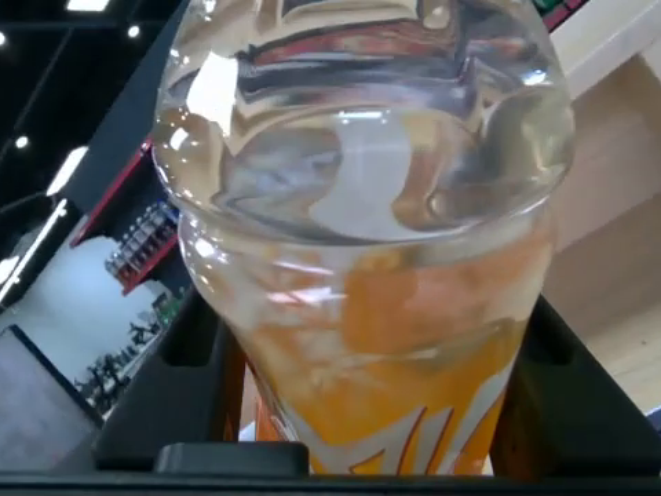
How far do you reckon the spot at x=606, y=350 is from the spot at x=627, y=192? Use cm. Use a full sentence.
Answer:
The distance separating the spot at x=606, y=350 and the spot at x=627, y=192 is roughly 18.0 cm.
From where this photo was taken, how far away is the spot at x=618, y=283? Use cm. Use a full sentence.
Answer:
The distance from the camera to the spot at x=618, y=283 is 39.5 cm.
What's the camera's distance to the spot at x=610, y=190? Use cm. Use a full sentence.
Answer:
The camera sees the spot at x=610, y=190 at a depth of 45.0 cm.
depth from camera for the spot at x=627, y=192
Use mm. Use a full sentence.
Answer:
The spot at x=627, y=192 appears at a camera distance of 447 mm.
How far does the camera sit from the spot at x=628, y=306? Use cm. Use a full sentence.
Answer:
From where the picture was taken, the spot at x=628, y=306 is about 37.0 cm away.
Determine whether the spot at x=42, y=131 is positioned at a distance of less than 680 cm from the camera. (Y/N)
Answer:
Y
